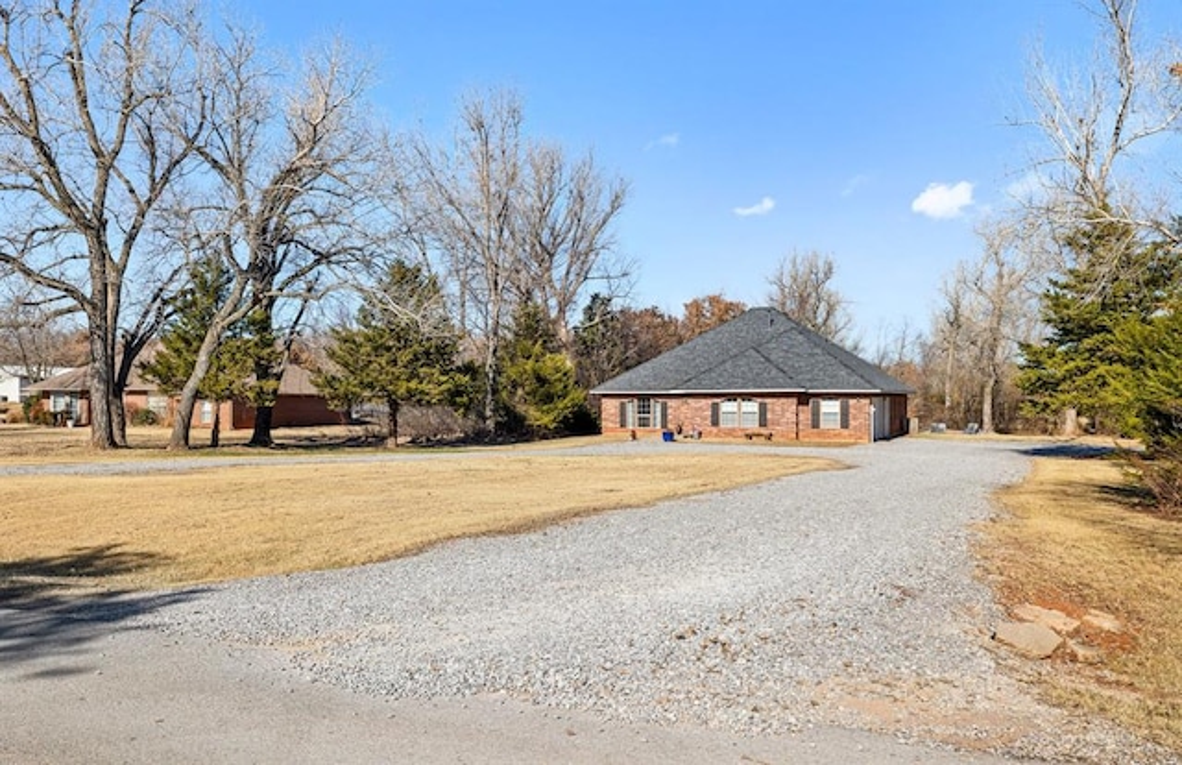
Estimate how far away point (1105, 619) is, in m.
6.809
